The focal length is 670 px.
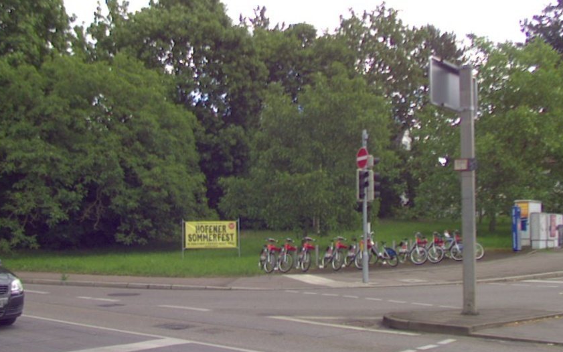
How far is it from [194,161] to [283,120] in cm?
819

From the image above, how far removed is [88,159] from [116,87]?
3485 millimetres

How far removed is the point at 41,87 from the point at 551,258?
21.9m

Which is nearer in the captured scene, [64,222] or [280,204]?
[280,204]

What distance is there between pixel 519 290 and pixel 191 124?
19.3 metres

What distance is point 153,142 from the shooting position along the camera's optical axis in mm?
29918

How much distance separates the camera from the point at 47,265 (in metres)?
23.6

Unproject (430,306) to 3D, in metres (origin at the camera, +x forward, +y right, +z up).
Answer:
(13.77, 2.95, -2.57)

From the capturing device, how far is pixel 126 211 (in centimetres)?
2895

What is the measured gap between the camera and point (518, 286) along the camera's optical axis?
1753 cm

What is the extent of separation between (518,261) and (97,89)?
18.2 meters

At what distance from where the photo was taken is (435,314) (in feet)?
38.1

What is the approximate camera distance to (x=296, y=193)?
2579cm

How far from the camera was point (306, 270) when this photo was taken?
2242cm

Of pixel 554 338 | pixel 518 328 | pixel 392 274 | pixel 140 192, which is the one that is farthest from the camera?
pixel 140 192

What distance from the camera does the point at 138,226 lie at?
34.5 metres

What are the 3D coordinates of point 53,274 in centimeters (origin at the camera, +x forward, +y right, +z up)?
(2221, -789, -328)

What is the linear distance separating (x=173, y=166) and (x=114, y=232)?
263 inches

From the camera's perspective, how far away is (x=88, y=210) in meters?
27.5

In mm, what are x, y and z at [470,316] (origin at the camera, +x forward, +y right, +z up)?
(11235, 3049, -2248)

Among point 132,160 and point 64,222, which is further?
point 64,222

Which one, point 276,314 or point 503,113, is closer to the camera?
point 276,314

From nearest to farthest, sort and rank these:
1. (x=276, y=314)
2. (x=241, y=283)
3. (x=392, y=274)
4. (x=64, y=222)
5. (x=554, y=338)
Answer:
(x=554, y=338), (x=276, y=314), (x=241, y=283), (x=392, y=274), (x=64, y=222)
